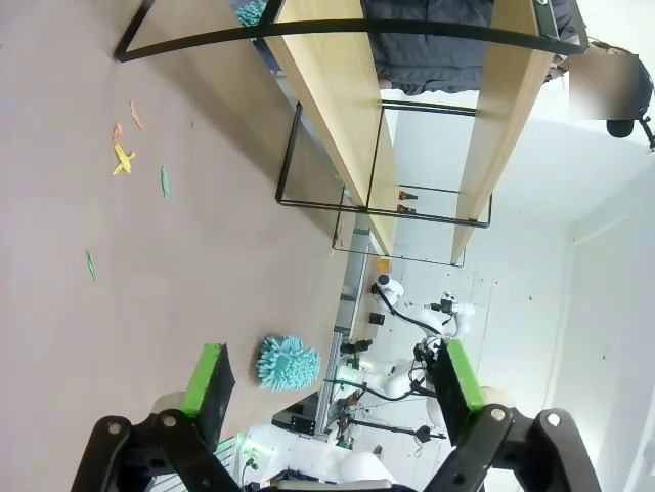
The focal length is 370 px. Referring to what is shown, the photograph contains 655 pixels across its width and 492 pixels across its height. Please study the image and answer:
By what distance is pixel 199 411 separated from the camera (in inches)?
4.00

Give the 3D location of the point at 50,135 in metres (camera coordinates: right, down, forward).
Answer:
(-0.214, -0.090, 0.221)

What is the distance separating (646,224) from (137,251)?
262.3 cm

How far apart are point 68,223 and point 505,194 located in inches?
104.39

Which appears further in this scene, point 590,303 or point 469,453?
point 590,303

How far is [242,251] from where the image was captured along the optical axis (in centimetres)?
53.8

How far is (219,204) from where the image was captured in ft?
1.537

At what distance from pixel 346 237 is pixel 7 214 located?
0.934m

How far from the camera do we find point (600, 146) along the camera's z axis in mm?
1826

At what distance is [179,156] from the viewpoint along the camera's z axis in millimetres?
377

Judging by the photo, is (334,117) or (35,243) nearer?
(35,243)

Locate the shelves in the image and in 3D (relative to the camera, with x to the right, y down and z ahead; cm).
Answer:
(338,114), at (1.1, -14.6, 37.7)

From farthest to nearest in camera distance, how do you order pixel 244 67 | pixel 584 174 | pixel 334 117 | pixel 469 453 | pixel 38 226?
pixel 584 174 → pixel 244 67 → pixel 334 117 → pixel 38 226 → pixel 469 453

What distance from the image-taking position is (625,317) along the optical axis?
1775 millimetres

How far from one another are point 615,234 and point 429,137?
4.914 feet

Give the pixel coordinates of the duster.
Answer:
(287,362)

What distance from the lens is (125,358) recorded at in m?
0.332

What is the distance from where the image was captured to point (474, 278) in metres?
2.611

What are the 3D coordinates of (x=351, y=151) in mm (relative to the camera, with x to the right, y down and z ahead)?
(29, -124, 449)
